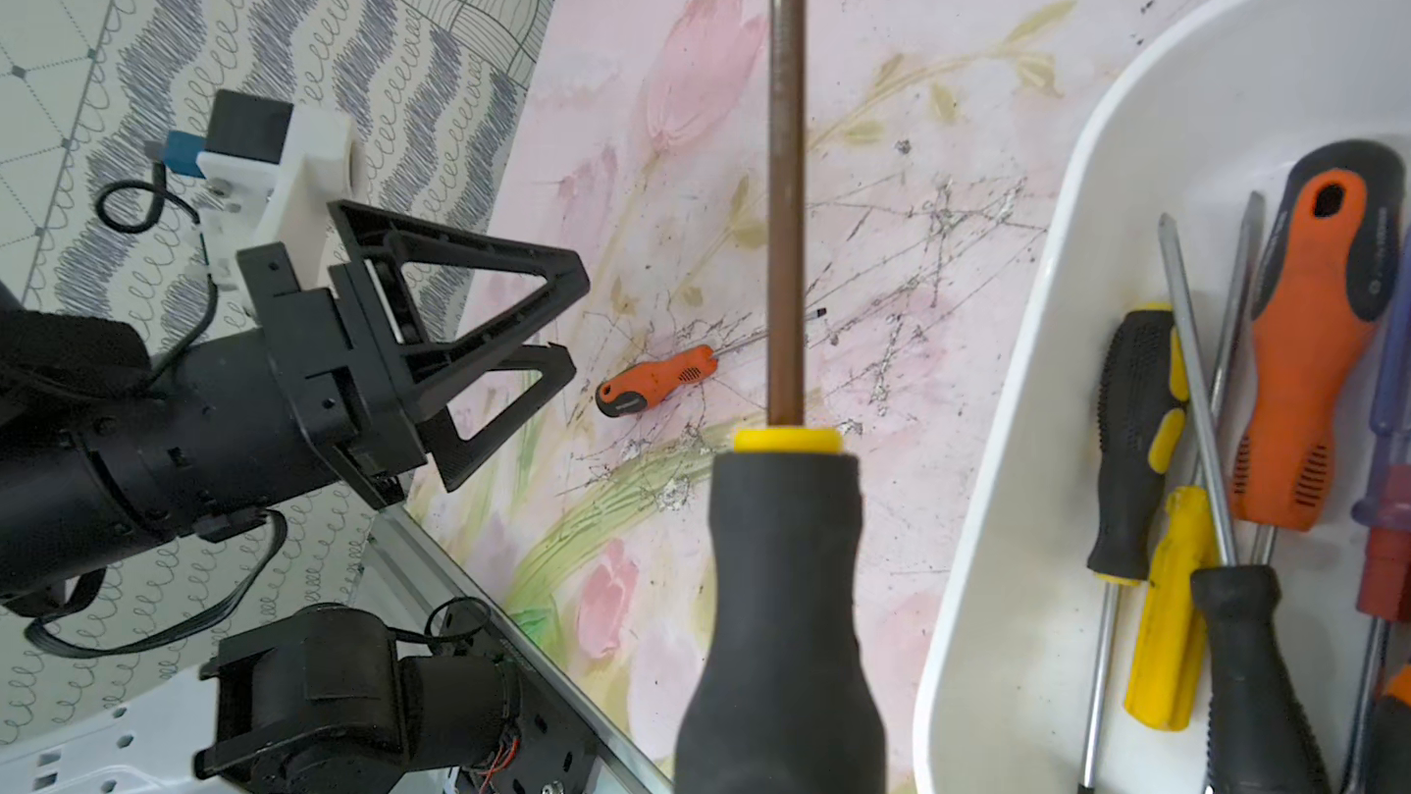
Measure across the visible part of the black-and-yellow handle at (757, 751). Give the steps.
Actual size: about 2.2 cm
Endpoints: (677, 750), (885, 754)
Size in the image = sqrt((885 - 677)^2 + (754 - 750)^2) = 208 px
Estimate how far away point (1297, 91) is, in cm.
19.3
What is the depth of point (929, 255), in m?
0.30
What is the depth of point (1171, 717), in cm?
19.5
